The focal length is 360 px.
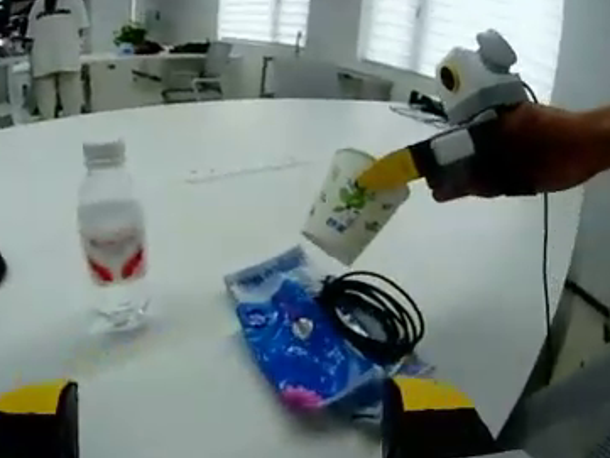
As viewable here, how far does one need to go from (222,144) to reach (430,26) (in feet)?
8.381

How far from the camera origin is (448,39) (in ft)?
7.881

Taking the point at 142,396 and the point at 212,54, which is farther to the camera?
the point at 212,54

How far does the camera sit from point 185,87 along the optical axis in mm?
3282

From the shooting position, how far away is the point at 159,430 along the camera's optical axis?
22.2 centimetres

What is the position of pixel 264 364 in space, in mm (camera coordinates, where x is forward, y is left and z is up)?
(283, 31, -113)

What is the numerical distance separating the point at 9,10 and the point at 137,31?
4.719 feet

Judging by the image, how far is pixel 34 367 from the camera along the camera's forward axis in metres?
0.226

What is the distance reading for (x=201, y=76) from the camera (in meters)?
3.372

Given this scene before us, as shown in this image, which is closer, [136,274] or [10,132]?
[136,274]

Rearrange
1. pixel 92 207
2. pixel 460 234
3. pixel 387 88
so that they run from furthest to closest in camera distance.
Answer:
1. pixel 387 88
2. pixel 460 234
3. pixel 92 207

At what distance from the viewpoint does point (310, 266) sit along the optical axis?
0.413 metres

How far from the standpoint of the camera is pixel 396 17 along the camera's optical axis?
2664 mm

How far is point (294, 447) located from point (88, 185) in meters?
0.253

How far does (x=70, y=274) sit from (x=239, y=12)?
4.794 m

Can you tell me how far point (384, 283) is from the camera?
1.452 feet

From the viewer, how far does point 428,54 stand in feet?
8.442

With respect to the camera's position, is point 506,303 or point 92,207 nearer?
point 92,207

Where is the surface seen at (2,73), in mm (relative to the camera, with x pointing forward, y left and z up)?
(1500, 1851, 1023)

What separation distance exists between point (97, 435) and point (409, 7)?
10.733 feet

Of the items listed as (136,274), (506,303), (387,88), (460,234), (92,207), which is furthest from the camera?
(387,88)

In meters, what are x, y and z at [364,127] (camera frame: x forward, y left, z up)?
(1.197, -0.213, 0.345)

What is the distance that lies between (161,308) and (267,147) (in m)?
0.558
